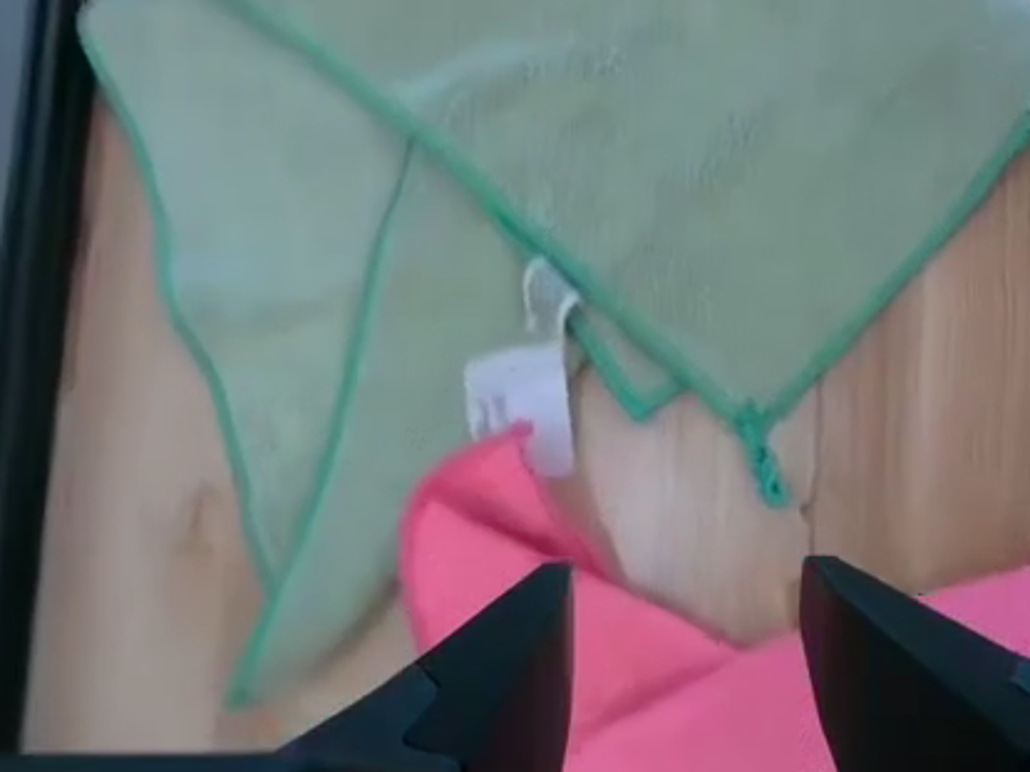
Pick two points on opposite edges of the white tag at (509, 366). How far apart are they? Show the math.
True size ≈ 3.5 cm
Edges: (468, 365), (567, 368)
Apparent size = √((567 − 468)² + (368 − 365)²) = 99 px
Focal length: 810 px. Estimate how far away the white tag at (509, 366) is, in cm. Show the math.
Distance from the camera = focal length × true size ÷ apparent size = 810 × 3.5 ÷ 99 = 28.6 cm
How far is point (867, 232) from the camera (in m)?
0.27
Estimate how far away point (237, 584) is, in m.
0.32
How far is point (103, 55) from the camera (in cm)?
35.0
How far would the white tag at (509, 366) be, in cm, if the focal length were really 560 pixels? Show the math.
Distance from the camera = focal length × true size ÷ apparent size = 560 × 3.5 ÷ 99 = 19.8 cm
